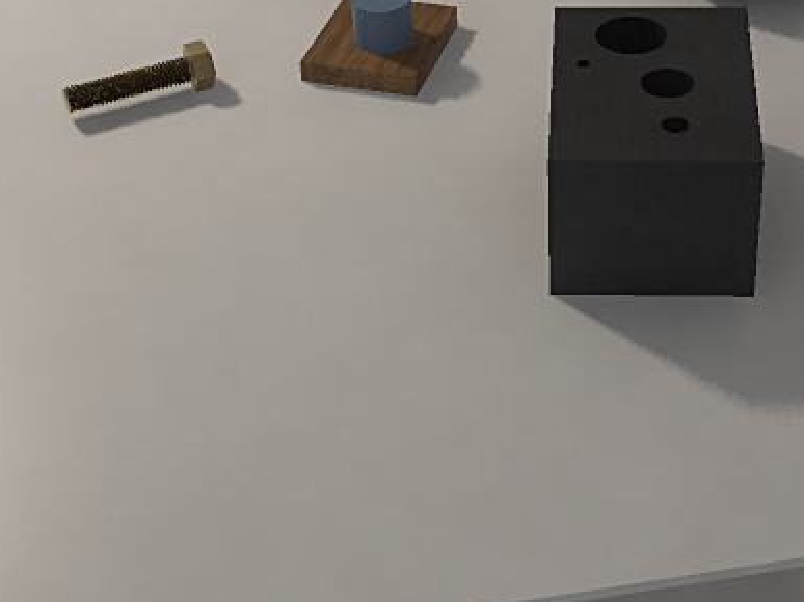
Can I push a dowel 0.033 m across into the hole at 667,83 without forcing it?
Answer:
no
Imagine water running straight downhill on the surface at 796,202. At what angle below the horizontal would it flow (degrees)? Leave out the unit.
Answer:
0
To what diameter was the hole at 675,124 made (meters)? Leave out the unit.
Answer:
0.010
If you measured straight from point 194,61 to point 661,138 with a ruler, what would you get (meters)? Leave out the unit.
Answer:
0.235
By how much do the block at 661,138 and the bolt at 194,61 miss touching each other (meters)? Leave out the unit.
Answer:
0.151
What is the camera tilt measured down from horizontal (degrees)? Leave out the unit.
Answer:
40
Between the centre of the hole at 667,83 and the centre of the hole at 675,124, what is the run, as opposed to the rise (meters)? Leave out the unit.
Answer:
0.028
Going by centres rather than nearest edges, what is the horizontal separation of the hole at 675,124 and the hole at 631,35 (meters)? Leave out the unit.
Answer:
0.063
